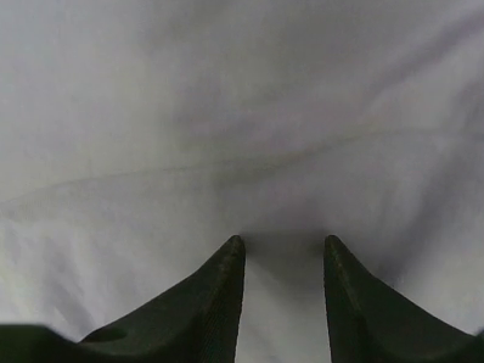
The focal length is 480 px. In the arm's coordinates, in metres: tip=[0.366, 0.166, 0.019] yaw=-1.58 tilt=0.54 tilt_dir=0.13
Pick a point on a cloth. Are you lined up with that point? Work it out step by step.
Cloth: at (283, 241)
Where the gripper would land: (283, 243)
Offset right in the picture ≈ 0.000 m
Offset up in the picture ≈ 0.000 m
Picture right, in the arm's axes = (cos(yaw), sin(yaw)) = (cos(-1.58), sin(-1.58)) = (-0.009, -1.000)
Picture up, in the arm's axes = (-sin(yaw), cos(yaw)) = (1.000, -0.009)
Move = offset right × picture right + offset up × picture up = 0.000 × (-0.009, -1.000) + 0.000 × (1.000, -0.009) = (0.000, 0.000) m
New position = tip + move = (0.366, 0.166) + (0.000, 0.000) = (0.366, 0.166) m
Length of the move = √(0.000² + 0.000²) = 0.000 m
Lined up (within 0.02 m)? 0.000 < 0.02, so yes
